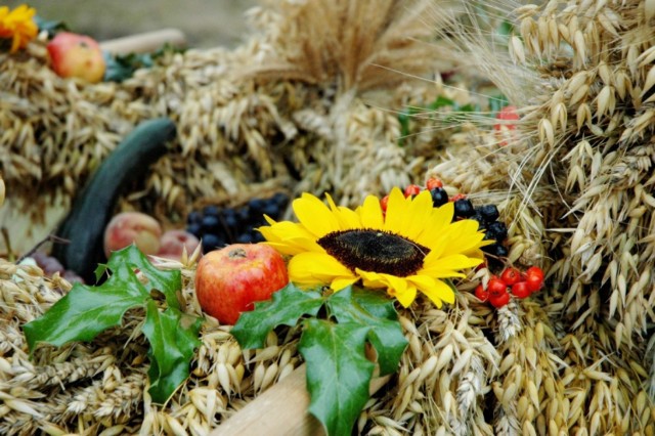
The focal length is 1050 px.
the sunflower seen at <378, 246> length estimate ... 16 centimeters
estimated width of the wooden stick seen at <144, 42> ... 3 centimeters
width of the small red apple seen at <237, 279> in scene ... 6 centimeters
the sunflower seen at <378, 246> camera range ... 74 centimeters
